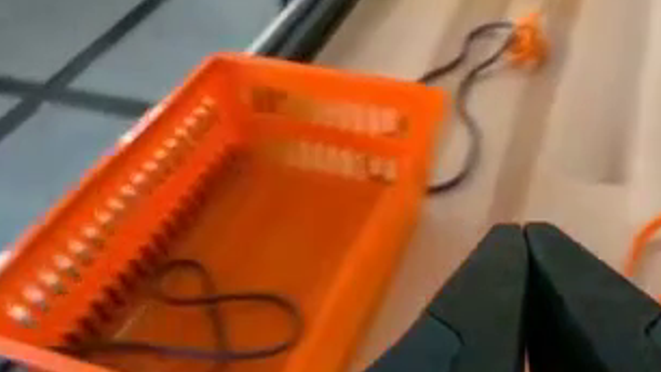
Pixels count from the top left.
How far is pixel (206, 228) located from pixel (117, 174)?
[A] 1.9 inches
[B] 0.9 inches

[A]

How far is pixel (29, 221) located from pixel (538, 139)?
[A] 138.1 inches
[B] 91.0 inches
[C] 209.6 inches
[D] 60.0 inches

[D]

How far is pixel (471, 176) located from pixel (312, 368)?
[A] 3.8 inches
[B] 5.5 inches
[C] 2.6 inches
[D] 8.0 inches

[B]

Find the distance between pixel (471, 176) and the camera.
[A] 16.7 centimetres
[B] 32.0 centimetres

[B]

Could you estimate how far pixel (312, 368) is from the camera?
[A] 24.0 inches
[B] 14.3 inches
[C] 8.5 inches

[C]

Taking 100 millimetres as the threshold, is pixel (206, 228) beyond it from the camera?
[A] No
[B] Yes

[B]

